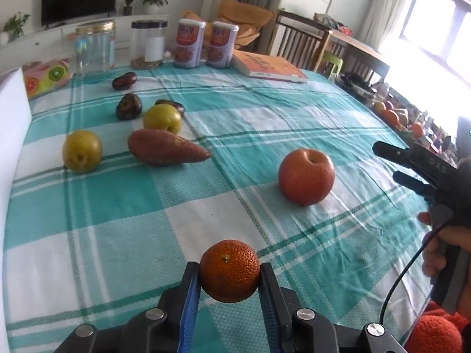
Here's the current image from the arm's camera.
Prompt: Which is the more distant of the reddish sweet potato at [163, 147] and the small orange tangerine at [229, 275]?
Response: I think the reddish sweet potato.

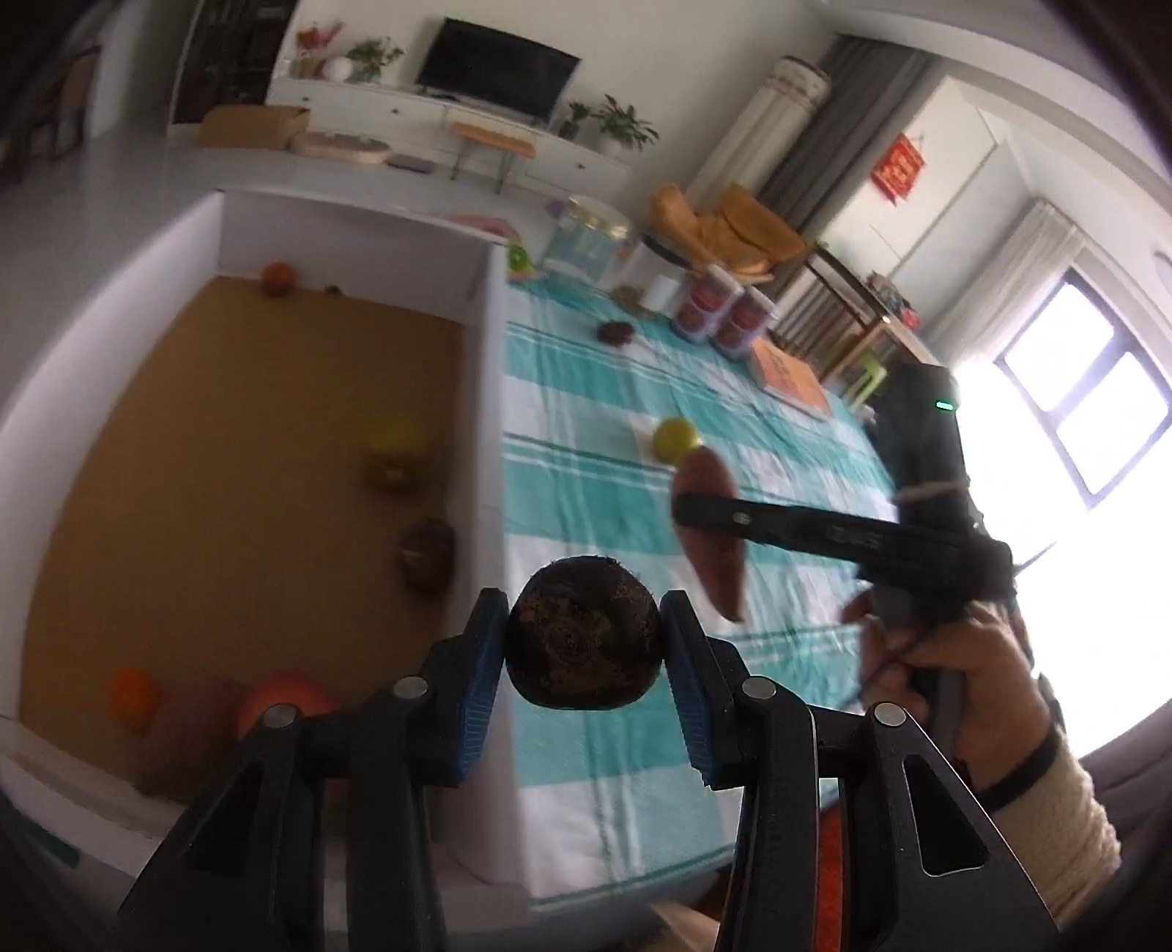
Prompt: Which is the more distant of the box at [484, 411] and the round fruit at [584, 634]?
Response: I think the box.

